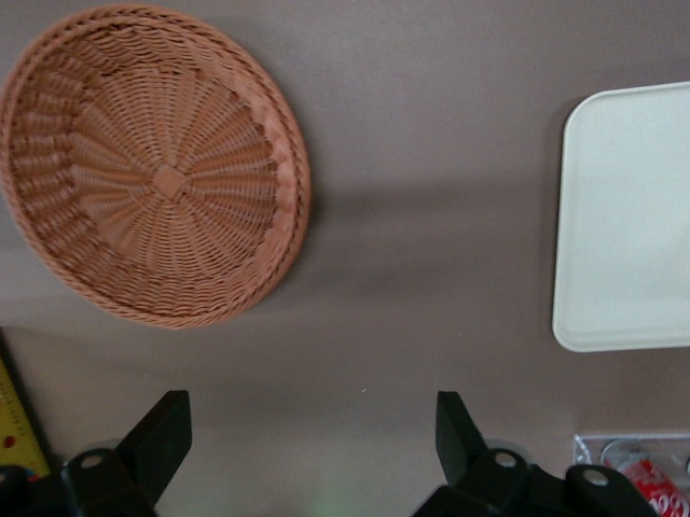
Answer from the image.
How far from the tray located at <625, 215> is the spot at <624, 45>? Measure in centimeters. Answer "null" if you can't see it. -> 15.5cm
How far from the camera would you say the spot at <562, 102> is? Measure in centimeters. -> 38.6cm
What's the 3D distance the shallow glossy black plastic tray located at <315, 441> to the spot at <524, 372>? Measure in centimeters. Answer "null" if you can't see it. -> null
